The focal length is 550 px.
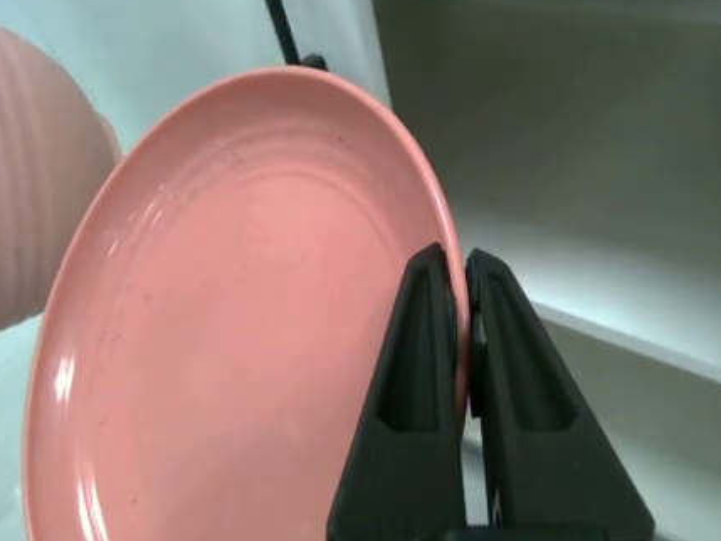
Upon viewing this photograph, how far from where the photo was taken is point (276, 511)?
149 mm

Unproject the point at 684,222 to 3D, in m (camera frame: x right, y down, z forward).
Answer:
(0.257, -0.038, 0.410)

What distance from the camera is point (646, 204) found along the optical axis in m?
0.434

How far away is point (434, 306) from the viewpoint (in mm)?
100

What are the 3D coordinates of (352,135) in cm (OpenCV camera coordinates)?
(-0.2, -3.5, 14.7)

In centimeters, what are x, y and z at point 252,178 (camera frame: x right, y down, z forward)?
(-3.2, -2.7, 17.2)

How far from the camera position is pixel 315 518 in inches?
5.53

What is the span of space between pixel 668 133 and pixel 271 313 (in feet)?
1.493

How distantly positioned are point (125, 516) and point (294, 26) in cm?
25.3

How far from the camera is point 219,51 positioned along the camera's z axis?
373 millimetres

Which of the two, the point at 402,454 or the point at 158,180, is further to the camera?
the point at 158,180

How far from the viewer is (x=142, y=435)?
18.4 centimetres

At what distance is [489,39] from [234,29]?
0.387 meters

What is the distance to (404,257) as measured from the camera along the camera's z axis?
0.448 ft

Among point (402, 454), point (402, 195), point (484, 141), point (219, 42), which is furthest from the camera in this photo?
point (484, 141)

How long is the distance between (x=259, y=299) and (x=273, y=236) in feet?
0.064

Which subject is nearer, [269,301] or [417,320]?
[417,320]

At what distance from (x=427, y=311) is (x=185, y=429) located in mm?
108

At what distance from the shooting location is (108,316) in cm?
19.6

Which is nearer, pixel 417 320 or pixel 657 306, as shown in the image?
pixel 417 320

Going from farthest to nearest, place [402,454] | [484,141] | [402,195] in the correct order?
[484,141]
[402,195]
[402,454]

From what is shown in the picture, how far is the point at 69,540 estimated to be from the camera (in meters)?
0.180
